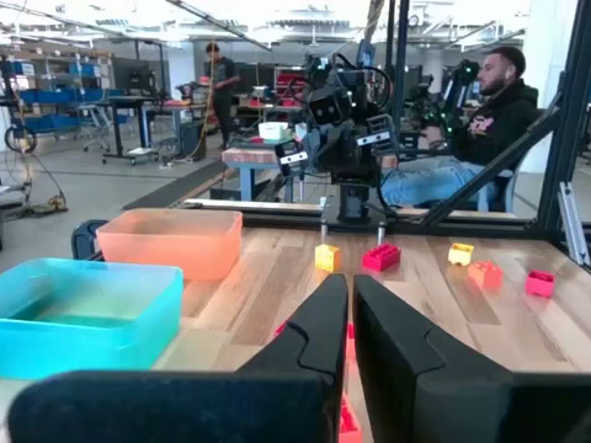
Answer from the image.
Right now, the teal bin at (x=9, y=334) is 36.3 centimetres from the gripper tips.
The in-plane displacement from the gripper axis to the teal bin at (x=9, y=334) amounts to 27.5 centimetres left and 14.7 centimetres down.
